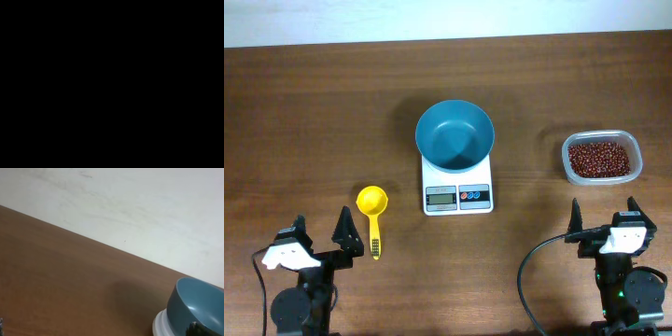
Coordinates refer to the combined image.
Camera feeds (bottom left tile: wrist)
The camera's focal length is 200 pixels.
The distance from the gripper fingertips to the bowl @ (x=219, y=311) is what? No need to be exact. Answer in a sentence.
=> I'd put it at 15 inches.
